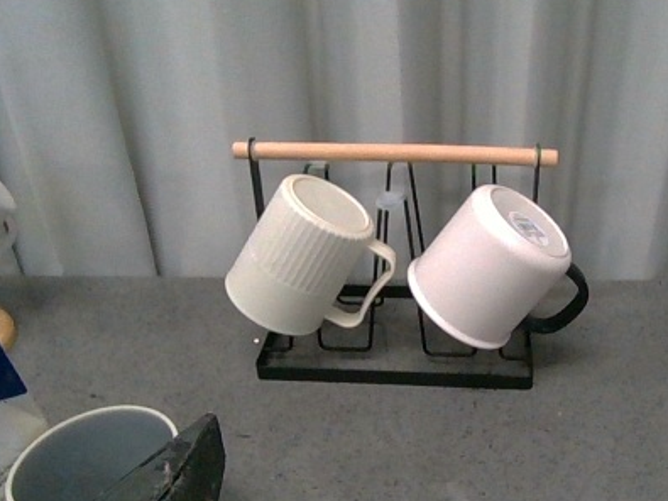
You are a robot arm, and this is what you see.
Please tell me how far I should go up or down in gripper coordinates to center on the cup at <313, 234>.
13.3 cm down.
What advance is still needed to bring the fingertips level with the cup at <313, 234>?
33.8 cm.
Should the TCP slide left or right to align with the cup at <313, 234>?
Left.
